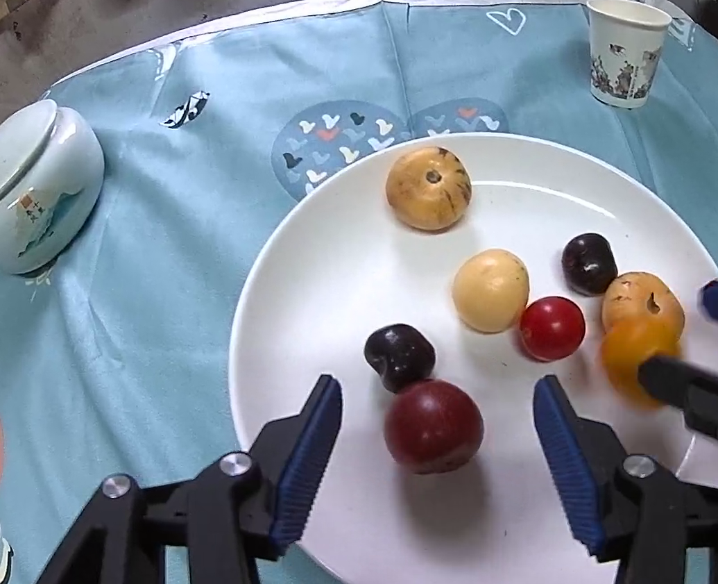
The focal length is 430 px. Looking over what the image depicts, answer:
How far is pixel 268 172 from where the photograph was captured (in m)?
0.28

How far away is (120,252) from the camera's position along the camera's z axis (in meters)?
0.26

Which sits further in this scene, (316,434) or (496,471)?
(496,471)

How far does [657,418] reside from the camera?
16.5cm

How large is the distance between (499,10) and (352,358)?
0.38m

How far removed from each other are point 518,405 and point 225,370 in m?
0.15

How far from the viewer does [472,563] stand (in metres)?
0.15

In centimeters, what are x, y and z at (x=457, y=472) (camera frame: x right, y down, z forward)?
(4.1, 8.0, 17.3)

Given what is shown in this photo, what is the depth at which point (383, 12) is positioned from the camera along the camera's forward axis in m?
0.35

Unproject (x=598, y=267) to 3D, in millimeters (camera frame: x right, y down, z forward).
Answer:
(118, -12, 188)

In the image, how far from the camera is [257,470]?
8.0cm

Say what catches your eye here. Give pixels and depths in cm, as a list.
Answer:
- loose fruit (434, 434): 14.9 cm

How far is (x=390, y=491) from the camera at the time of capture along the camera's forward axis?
0.17m

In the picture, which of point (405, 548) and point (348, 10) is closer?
point (405, 548)

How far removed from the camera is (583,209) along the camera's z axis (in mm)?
222

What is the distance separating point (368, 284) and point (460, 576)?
14.9 centimetres

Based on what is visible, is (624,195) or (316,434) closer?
(316,434)

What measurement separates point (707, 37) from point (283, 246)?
1.772 feet
